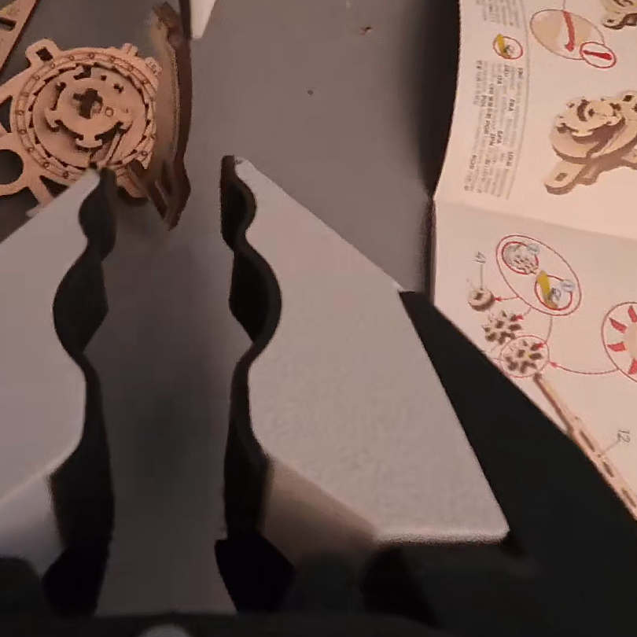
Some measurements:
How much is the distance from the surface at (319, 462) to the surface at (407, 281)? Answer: 11.4 centimetres
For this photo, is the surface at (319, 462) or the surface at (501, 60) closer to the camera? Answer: The surface at (319, 462)
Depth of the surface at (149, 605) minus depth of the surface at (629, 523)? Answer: 6.5 centimetres
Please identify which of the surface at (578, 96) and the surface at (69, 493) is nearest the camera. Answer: The surface at (69, 493)
